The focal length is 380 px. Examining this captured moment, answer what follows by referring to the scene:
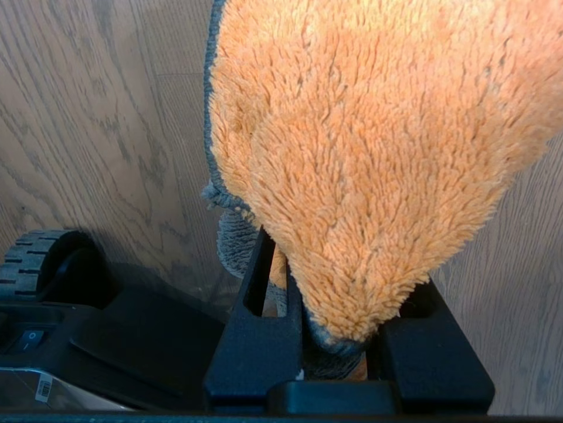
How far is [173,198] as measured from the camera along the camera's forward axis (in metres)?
0.503

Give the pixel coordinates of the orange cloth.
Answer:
(376, 135)

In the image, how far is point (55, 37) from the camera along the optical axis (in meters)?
0.419

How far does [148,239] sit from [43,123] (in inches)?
7.58

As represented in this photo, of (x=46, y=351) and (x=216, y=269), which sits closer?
(x=46, y=351)

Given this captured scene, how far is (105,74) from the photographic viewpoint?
1.425ft

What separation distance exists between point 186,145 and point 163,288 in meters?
0.234

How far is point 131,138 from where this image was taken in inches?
18.47

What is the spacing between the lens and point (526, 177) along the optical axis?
0.446 meters

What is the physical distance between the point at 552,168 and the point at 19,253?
637 mm

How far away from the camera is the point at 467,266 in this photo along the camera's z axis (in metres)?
0.513

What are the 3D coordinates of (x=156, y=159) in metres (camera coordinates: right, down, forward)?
(-0.157, -0.066, 0.479)

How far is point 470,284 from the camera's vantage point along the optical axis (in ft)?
1.723

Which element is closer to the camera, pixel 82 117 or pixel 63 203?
pixel 82 117

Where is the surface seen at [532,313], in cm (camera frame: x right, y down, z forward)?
(37.0, 15.0, 53.7)

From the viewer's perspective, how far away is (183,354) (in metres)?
0.418

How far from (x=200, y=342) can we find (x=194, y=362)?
43 millimetres
